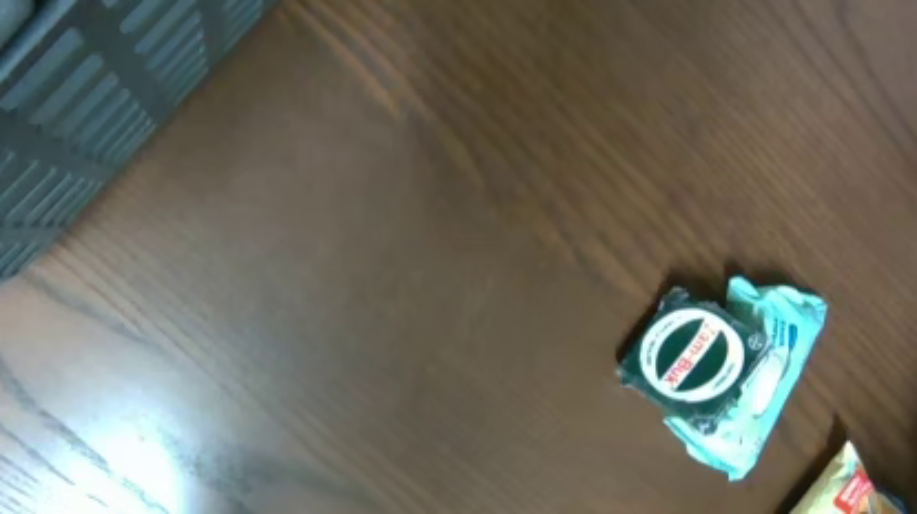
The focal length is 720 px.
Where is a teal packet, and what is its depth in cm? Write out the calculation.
Location: (732, 355)
Edge pixels: (677, 436), (752, 285)
Span in pixels = √((752 − 677)² + (436 − 285)²) = 169 px
Actual span ≈ 10.2 cm
Distance from the camera = focal length × actual span / span in pixels = 720 × 10.2 / 169 = 43.5 cm
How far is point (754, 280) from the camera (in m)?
0.45
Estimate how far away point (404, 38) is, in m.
0.40
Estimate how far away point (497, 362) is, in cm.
42.4
